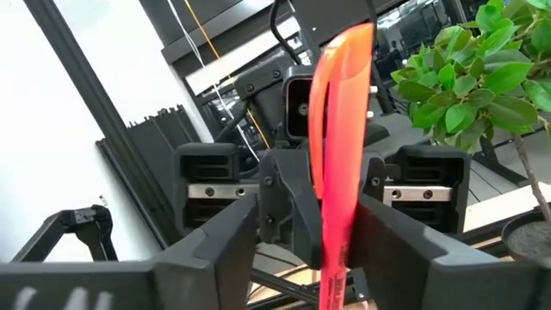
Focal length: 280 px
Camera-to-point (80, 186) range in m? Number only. 2.65
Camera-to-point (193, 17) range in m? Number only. 3.31
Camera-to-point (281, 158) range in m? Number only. 0.17
